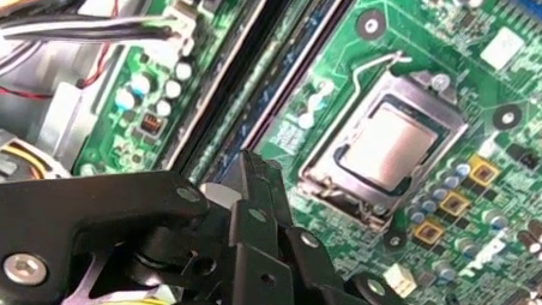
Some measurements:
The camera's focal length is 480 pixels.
Query: Does the square silver processor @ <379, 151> have a width smaller than 0.05 metres? Reply YES or NO.
Result: NO
Query: What horizontal direction, left or right, takes the green circuit board @ <531, 108> to the square silver processor in this picture?
Result: left
